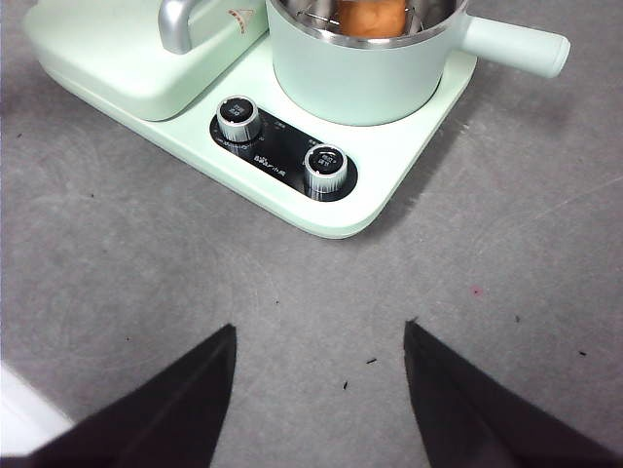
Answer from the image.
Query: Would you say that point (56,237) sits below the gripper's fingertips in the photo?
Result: No.
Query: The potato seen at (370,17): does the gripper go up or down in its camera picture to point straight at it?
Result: Needs to go up.
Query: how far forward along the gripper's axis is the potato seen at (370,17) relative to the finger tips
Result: Roughly 0.257 m ahead of the tips.
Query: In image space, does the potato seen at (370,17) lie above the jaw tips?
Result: Yes.
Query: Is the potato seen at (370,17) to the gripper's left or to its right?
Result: Going by the photo, right.
